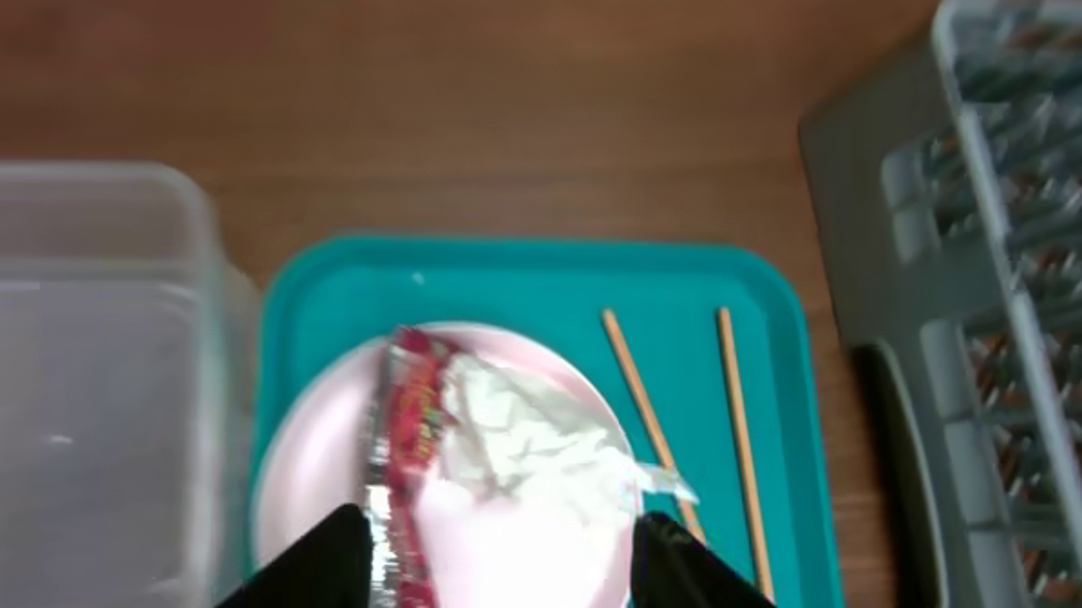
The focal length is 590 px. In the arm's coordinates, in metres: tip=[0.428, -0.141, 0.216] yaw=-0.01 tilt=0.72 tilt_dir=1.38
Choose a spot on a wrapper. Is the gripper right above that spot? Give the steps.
Wrapper: at (398, 451)
Spot straight below the gripper: (433, 495)
Error right in the picture ≈ -0.019 m
Error up in the picture ≈ 0.021 m
Picture right, in the arm's axes = (cos(yaw), sin(yaw)) = (cos(-0.01), sin(-0.01)) = (1.000, -0.010)
Picture up, in the arm's axes = (-sin(yaw), cos(yaw)) = (0.010, 1.000)
Move = error right × picture right + error up × picture up = -0.019 × (1.000, -0.010) + 0.021 × (0.010, 1.000) = (-0.019, 0.021) m
New position = tip + move = (0.428, -0.141) + (-0.019, 0.021) = (0.409, -0.120) m
Length of the move = √((-0.019)² + 0.021²) = 0.028 m
Lined up (within 0.02 m)? 0.028 ≥ 0.02, so no
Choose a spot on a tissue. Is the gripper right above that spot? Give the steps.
Tissue: at (531, 435)
Spot straight below the gripper: (433, 495)
Error right in the picture ≈ 0.048 m
Error up in the picture ≈ 0.031 m
Picture right, in the arm's axes = (cos(yaw), sin(yaw)) = (cos(-0.01), sin(-0.01)) = (1.000, -0.010)
Picture up, in the arm's axes = (-sin(yaw), cos(yaw)) = (0.010, 1.000)
Move = error right × picture right + error up × picture up = 0.048 × (1.000, -0.010) + 0.031 × (0.010, 1.000) = (0.048, 0.031) m
New position = tip + move = (0.428, -0.141) + (0.048, 0.031) = (0.476, -0.110) m
Length of the move = √(0.048² + 0.031²) = 0.057 m
Lined up (within 0.02 m)? 0.057 ≥ 0.02, so no
